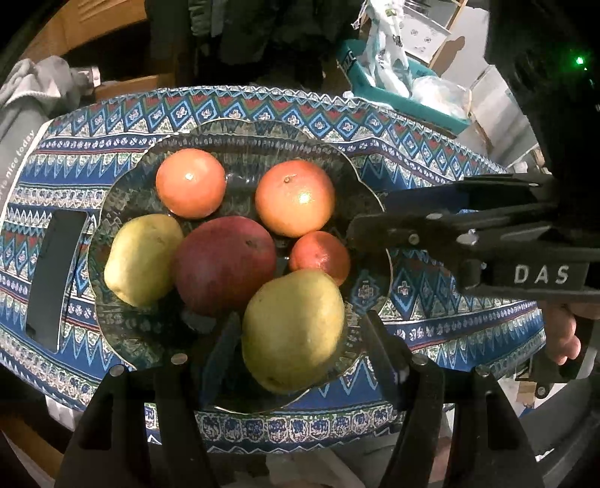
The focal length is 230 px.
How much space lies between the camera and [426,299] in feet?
0.656

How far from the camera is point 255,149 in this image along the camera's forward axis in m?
0.212

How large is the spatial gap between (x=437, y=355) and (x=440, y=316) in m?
0.041

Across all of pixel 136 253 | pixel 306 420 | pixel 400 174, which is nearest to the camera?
pixel 136 253

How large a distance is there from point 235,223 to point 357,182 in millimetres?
109

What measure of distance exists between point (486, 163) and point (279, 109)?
0.419m

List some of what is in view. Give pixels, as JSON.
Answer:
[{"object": "glass plate", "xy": [124, 195]}]

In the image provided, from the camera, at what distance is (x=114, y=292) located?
0.121 metres

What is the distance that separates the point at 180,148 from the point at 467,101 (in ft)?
2.103

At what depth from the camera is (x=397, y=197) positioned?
14.5 centimetres

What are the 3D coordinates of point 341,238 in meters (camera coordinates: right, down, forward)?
(0.039, -0.013, 0.207)

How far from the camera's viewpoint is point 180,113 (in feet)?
0.723

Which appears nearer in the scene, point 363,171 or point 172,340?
point 172,340

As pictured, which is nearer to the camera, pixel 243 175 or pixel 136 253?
pixel 136 253

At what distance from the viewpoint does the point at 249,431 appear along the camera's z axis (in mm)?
137

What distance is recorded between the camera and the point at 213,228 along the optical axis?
140 millimetres

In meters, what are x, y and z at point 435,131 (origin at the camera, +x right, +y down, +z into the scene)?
(0.355, -0.315, 0.457)

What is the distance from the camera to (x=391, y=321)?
0.602ft
